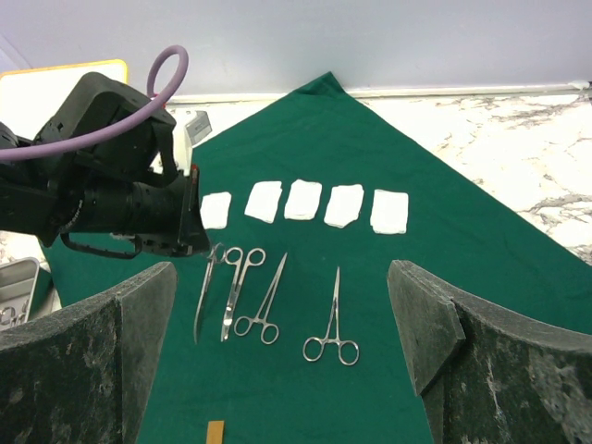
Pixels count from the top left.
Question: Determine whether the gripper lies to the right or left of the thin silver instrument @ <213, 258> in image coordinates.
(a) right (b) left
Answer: a

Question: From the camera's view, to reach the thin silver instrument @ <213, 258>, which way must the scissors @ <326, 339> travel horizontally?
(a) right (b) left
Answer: b

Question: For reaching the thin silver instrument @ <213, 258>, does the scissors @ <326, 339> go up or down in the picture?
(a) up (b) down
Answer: a

